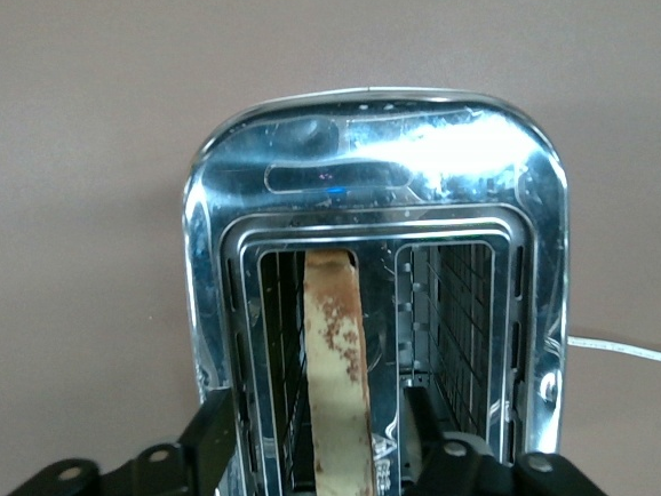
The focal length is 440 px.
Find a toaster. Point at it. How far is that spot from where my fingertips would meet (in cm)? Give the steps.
Where the fingertips would meet: pixel (318, 406), depth ≈ 16.4 cm
Toaster: pixel (438, 185), depth ≈ 16.0 cm
Ahead = object depth - fingertip depth = 16.0 - 16.4 = -0.4 cm
Right of the fingertips ≈ 4.3 cm
Down from the fingertips ≈ -8.1 cm
Total distance = √(ahead² + right² + down²) = √((-0.4)² + 4.3² + (-8.1)²) = 9.2 cm
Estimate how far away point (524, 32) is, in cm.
31.4
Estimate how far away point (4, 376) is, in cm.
37.5
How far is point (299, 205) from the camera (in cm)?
16.1
